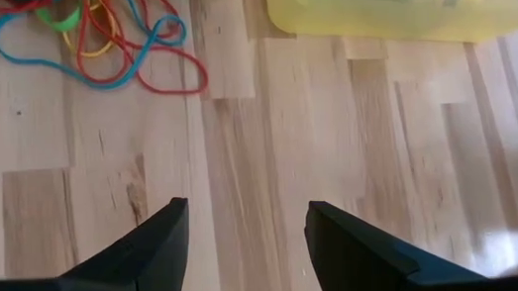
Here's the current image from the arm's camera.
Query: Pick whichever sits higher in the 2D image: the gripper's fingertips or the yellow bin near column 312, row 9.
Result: the yellow bin near column 312, row 9
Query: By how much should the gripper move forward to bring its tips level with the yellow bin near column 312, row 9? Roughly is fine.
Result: 15 cm
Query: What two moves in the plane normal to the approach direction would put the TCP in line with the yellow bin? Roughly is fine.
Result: right: 5 cm; up: 7 cm
